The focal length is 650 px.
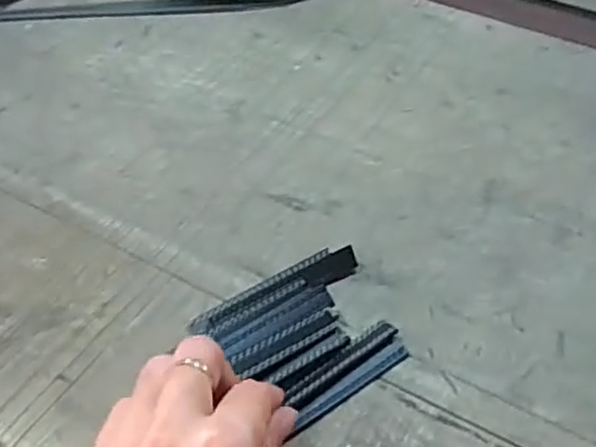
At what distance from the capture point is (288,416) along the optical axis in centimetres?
28.7

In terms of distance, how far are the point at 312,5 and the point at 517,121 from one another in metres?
0.226

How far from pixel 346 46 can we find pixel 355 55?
0.015 meters

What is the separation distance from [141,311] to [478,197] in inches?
8.89

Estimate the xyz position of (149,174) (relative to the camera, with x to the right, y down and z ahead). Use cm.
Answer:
(-9.7, -3.2, 42.8)

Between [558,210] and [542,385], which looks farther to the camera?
[558,210]

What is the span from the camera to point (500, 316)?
0.358m

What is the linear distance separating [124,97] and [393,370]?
0.289 meters

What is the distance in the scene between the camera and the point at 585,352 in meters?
0.343

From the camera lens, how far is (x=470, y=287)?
37.2 cm

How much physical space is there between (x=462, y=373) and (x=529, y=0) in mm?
415

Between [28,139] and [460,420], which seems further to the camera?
[28,139]

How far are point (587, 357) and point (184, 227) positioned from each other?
0.238m

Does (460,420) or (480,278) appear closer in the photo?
(460,420)

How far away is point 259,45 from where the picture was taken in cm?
54.0

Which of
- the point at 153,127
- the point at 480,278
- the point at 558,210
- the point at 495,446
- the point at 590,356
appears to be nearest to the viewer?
the point at 495,446

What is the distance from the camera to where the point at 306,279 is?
36.1cm

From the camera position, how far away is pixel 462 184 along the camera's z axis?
43.4cm

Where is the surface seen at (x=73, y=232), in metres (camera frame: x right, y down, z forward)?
(-0.133, 0.005, 0.389)

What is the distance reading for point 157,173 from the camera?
0.429m

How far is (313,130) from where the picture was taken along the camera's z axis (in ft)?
1.527

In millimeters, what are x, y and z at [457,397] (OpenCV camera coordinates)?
(79, 86, 323)

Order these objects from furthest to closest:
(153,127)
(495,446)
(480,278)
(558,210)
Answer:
(153,127) > (558,210) > (480,278) > (495,446)
